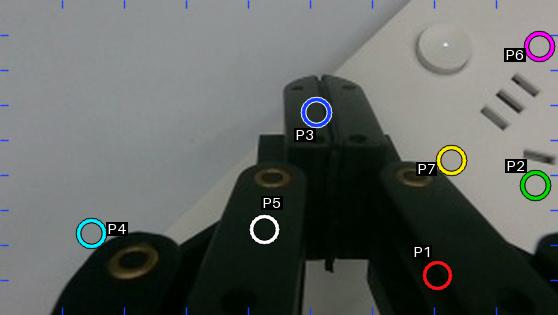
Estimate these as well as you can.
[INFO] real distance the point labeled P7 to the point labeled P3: 3.8 centimeters
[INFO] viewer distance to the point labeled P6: 10.8 centimeters
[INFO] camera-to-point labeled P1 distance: 5.7 centimeters
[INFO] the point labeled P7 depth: 10.3 centimeters
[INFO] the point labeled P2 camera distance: 10.0 centimeters
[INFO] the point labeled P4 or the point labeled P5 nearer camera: The point labeled P5
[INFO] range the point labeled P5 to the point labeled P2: 7.4 centimeters
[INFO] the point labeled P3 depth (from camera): 9.1 centimeters
